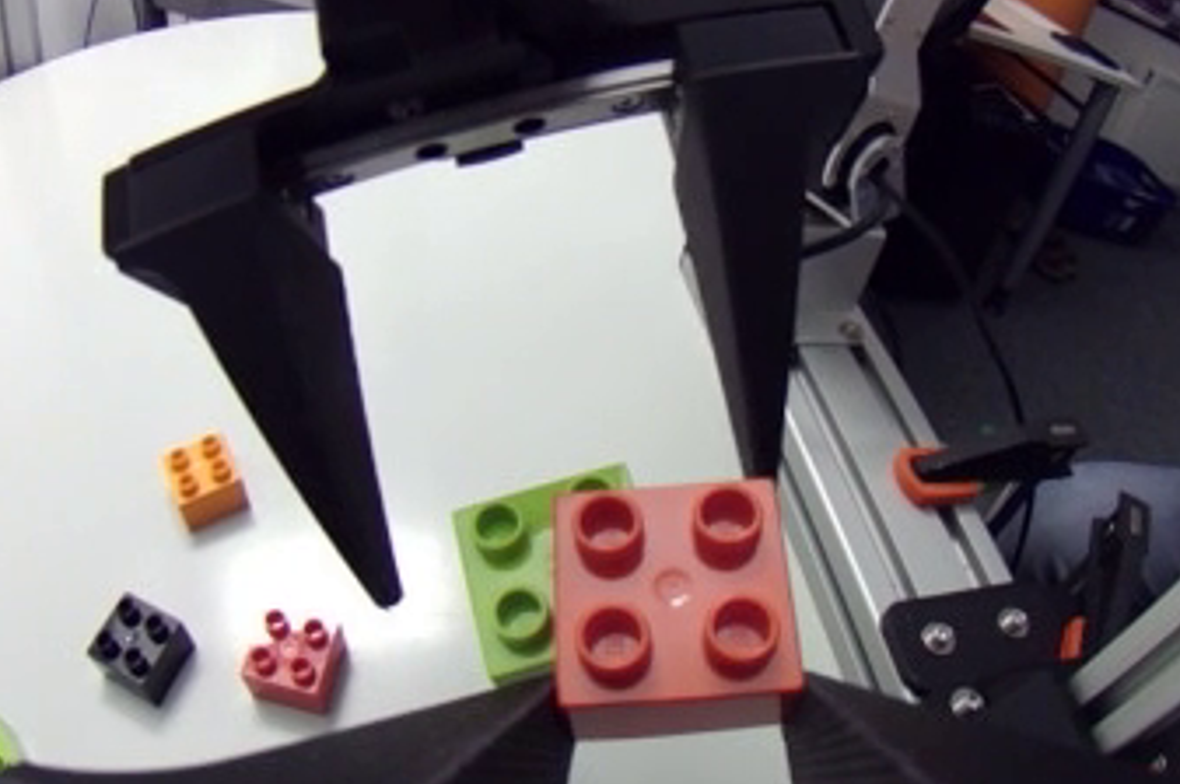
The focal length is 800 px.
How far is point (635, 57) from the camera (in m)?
0.14
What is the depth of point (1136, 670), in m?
0.21
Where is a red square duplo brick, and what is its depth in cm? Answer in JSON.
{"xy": [677, 621], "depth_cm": 10.9}
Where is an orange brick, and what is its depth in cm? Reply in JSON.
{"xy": [201, 470], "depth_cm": 30.0}
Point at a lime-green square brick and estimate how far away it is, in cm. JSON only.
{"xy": [505, 526], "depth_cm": 13.9}
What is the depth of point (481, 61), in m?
0.13
